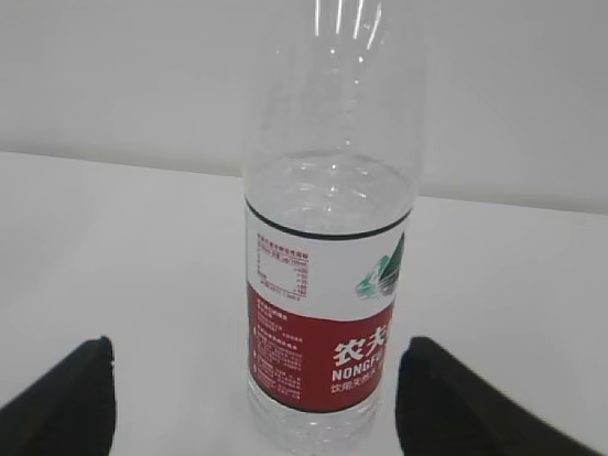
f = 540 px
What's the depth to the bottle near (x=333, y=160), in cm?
17cm.
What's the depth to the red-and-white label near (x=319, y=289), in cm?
19cm.
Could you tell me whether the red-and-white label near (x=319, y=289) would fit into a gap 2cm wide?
No
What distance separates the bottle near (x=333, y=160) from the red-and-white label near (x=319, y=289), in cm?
5cm
